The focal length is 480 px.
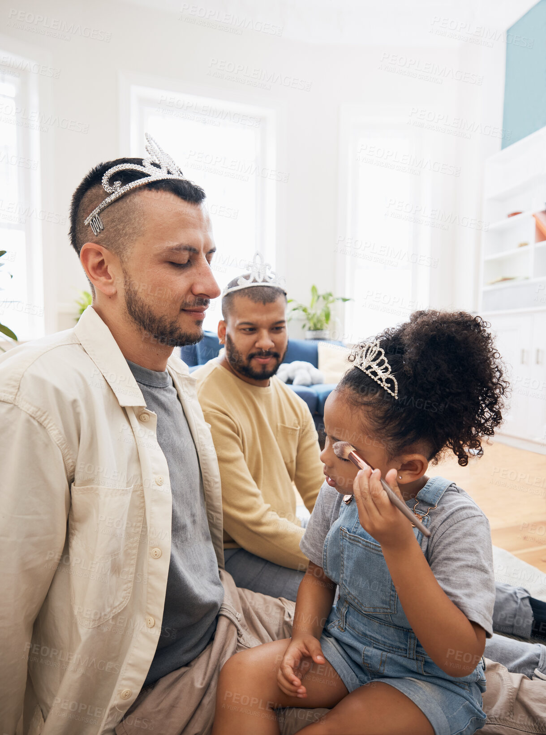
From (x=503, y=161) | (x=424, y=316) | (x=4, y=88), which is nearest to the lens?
(x=424, y=316)

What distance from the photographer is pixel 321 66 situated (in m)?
5.67

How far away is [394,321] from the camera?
6.20 m

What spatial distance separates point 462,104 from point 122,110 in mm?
3965

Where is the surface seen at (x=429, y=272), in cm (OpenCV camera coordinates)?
(199, -121, 603)

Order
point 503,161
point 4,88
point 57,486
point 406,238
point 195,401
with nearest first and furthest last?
point 57,486 < point 195,401 < point 4,88 < point 503,161 < point 406,238

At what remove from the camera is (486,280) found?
5.29m

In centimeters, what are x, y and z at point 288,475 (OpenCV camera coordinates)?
(5, 36, 159)

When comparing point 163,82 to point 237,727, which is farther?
point 163,82

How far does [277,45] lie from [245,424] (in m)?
5.61

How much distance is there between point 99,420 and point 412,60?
648 centimetres

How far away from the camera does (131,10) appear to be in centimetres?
495

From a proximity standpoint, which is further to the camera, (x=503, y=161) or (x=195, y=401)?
(x=503, y=161)

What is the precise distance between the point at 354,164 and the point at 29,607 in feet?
19.8

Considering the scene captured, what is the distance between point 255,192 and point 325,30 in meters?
1.96

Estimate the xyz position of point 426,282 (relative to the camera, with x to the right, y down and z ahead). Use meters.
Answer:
(1.96, -1.08, 6.06)

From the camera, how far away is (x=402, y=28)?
17.7 feet

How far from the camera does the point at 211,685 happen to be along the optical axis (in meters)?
0.91

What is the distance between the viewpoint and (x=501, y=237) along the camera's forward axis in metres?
5.30

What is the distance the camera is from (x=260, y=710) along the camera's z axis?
81cm

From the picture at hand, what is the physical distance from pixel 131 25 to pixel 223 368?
5111 mm

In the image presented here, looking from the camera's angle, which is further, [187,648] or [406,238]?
[406,238]

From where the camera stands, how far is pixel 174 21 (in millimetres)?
5105
